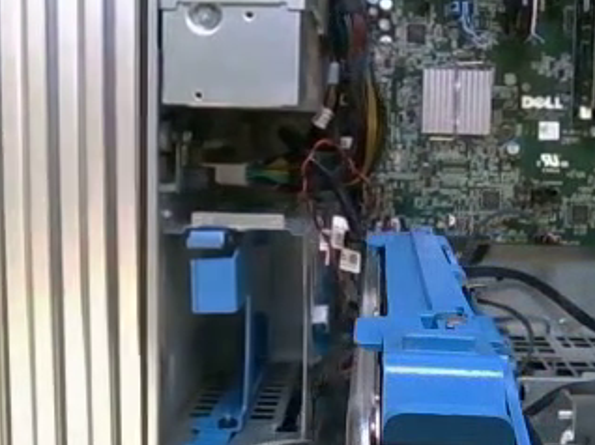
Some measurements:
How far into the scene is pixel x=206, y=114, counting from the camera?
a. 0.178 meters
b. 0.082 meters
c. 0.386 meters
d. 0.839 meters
c
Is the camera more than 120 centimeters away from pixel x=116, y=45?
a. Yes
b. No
b
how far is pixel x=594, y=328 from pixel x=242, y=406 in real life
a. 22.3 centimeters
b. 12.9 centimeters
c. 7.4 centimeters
a
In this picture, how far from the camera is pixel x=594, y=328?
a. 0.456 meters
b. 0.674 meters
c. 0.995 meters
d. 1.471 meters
a
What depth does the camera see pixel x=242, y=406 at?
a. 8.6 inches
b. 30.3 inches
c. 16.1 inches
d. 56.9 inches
c
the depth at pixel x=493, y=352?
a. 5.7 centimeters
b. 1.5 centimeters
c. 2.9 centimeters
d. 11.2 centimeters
d
